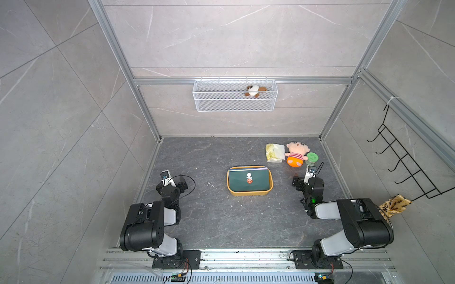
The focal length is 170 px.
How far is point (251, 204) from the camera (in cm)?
91.2
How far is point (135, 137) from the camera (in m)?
0.999
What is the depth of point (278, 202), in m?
0.921
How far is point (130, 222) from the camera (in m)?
0.468
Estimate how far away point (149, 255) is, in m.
0.755
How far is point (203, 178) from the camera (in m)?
1.017
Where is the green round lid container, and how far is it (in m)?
(313, 157), 1.049 m
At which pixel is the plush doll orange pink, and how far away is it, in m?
(296, 157), 1.043 m
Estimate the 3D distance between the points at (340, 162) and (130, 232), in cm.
116.7
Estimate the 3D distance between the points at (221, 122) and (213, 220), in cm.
62.5
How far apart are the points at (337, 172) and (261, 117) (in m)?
0.596
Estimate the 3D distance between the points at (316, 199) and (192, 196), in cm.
61.5
